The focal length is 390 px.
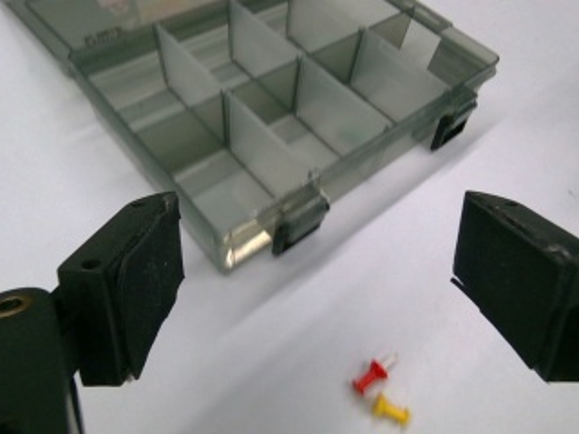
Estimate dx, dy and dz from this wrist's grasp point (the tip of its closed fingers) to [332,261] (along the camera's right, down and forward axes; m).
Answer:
(0.009, 0.019, 0.077)

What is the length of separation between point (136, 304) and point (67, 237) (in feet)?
0.428

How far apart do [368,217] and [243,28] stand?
133mm

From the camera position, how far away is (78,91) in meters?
0.233

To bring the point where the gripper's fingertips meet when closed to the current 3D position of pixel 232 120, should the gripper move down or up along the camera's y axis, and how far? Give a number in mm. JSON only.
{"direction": "up", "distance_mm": 50}

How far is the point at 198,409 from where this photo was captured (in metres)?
0.149

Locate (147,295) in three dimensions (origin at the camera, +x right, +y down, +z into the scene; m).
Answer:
(-0.028, 0.016, 0.079)

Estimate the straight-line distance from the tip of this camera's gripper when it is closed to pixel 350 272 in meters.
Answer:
0.081

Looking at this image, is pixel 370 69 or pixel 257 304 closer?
pixel 257 304

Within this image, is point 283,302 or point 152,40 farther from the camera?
point 152,40

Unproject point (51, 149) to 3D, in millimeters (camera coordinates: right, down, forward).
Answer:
(-126, -36, 210)

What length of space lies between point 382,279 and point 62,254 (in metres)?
0.148

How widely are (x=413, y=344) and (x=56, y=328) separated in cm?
14.7

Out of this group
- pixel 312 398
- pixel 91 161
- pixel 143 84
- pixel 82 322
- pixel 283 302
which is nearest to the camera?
pixel 82 322

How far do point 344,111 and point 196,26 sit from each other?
102mm

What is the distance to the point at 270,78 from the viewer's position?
0.200 meters

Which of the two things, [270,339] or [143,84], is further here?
[143,84]

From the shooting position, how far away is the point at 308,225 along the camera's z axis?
17.1 centimetres

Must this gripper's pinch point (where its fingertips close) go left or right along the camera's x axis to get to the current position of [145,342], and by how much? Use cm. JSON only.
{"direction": "left", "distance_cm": 4.0}

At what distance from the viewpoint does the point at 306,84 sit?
21.3cm

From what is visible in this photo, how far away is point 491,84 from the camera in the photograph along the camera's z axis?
0.278m

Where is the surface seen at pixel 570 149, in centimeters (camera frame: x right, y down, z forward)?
(18.2, -4.4, 24.9)

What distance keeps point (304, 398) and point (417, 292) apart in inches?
2.82

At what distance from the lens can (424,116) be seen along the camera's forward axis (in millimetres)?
200

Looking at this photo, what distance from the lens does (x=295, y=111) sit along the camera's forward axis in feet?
0.767

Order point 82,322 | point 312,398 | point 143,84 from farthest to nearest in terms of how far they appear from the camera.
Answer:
point 143,84, point 312,398, point 82,322

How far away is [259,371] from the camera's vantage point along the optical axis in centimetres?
15.8
